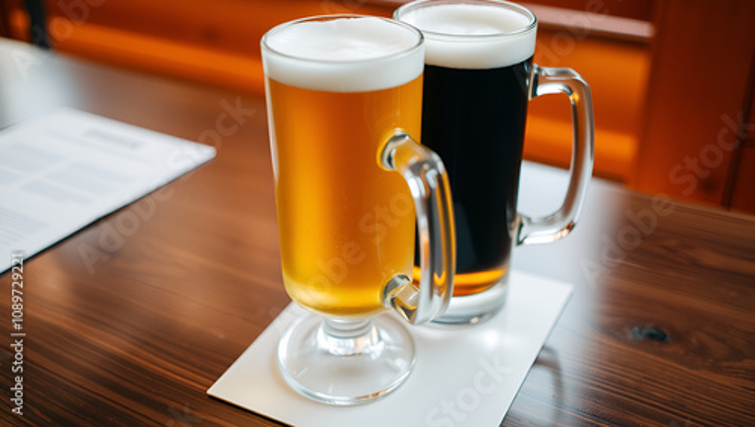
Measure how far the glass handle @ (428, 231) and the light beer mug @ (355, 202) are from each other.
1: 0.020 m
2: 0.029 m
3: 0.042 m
3
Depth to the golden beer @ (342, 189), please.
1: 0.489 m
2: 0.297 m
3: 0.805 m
1
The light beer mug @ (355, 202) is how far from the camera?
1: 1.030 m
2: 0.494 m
2
